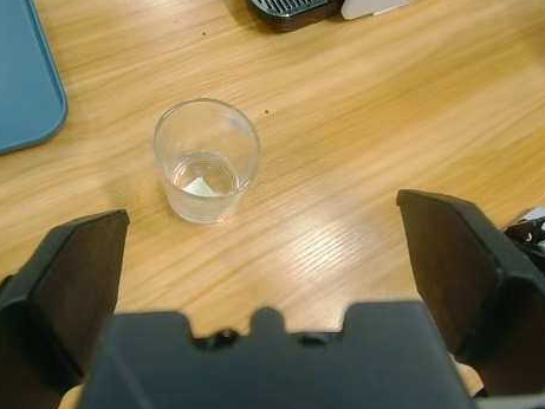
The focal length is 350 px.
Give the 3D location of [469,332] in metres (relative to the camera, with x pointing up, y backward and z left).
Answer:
(-0.030, -0.082, -0.046)

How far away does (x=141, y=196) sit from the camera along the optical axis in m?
0.29

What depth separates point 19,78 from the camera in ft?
0.97

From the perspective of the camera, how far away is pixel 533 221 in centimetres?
34.6

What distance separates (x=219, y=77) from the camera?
1.130 feet

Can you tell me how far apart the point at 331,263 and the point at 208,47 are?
23.6 cm

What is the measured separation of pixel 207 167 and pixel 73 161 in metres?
0.11

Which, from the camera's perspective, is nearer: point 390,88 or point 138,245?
point 138,245

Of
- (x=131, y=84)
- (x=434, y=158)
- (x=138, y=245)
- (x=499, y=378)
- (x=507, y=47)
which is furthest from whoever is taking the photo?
(x=507, y=47)

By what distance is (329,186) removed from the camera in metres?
0.34

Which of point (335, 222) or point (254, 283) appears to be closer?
point (254, 283)

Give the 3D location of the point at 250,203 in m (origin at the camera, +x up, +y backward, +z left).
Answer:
(0.000, -0.316, 0.020)

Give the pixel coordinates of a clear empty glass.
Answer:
(207,161)

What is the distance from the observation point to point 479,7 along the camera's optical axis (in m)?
0.45

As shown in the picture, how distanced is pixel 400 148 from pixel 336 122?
0.233 ft

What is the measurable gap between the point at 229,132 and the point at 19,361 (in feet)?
0.75

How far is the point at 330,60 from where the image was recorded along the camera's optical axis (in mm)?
380

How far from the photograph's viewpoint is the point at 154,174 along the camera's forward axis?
0.993ft
